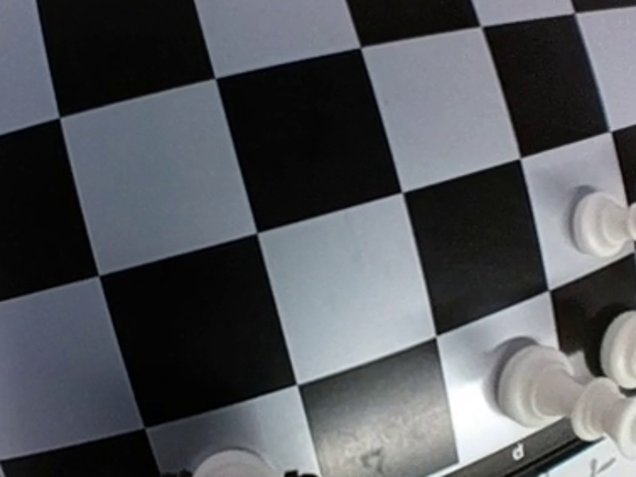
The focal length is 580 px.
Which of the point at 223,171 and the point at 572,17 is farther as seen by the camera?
the point at 572,17

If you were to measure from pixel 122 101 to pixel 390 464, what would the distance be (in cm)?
9.4

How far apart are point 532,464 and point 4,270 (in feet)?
0.42

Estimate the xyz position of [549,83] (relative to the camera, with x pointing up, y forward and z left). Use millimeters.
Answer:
(36, 129, -57)

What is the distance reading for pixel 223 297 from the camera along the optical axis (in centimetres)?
10.9

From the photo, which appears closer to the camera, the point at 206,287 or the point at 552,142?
the point at 206,287

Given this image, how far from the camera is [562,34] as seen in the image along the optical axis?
13.1 cm

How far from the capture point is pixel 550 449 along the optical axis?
13.1 cm

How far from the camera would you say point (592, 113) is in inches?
5.24

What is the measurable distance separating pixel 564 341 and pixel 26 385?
12.1 centimetres

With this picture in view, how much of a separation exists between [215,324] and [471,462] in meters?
0.07

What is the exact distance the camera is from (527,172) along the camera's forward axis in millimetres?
127

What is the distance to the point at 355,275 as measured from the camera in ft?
0.38

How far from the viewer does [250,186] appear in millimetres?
110

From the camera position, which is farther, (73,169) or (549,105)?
(549,105)

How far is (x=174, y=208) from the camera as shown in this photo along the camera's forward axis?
10.6 centimetres

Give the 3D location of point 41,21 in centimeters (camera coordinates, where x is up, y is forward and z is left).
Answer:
(4.3, 9.9, 5.4)

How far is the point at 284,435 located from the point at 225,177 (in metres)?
0.05

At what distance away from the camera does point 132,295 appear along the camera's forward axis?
0.10 meters

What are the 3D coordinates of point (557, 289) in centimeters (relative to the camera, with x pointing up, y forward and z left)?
(-1.2, 13.0, -5.7)

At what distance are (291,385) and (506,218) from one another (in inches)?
2.35
